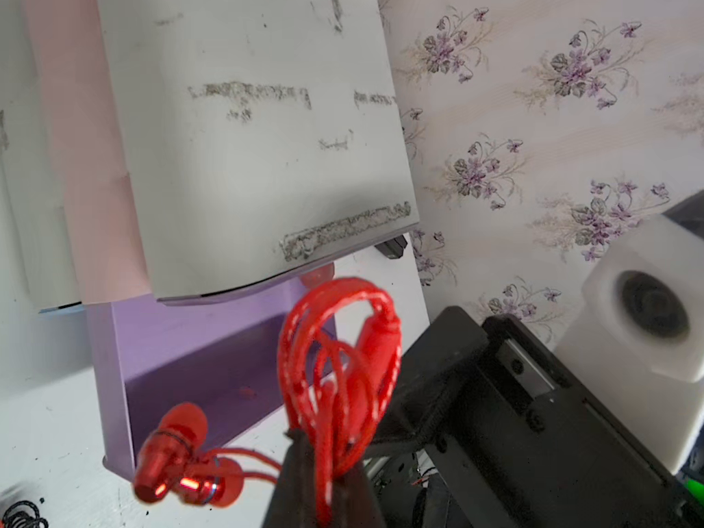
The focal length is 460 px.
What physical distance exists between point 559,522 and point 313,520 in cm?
14.4

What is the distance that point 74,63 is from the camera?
0.227m

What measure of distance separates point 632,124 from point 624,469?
637mm

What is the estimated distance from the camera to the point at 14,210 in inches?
11.98

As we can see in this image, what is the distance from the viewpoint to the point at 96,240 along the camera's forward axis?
0.795 feet

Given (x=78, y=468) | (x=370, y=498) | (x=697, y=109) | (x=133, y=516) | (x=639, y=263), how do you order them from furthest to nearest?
1. (x=697, y=109)
2. (x=133, y=516)
3. (x=78, y=468)
4. (x=639, y=263)
5. (x=370, y=498)

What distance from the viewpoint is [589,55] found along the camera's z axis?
2.211 ft

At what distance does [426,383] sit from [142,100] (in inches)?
6.60

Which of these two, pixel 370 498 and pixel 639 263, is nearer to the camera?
pixel 370 498

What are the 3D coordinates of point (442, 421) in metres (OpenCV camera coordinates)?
(0.039, 0.063, 0.215)

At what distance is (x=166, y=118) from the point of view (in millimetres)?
192

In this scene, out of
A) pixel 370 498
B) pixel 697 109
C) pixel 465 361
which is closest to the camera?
pixel 370 498

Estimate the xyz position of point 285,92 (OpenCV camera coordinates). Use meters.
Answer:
(-0.035, -0.084, 0.230)

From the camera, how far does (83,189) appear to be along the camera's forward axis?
0.242m

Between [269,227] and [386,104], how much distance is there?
0.150m

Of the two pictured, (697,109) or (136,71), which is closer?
(136,71)

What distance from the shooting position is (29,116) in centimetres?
26.6

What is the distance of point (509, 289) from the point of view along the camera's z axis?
82.1 cm

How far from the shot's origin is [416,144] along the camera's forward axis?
849 mm

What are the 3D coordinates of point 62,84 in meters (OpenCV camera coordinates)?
(-0.160, -0.093, 0.236)

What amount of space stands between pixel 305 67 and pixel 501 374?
175 mm

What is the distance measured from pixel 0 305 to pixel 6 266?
0.98 inches
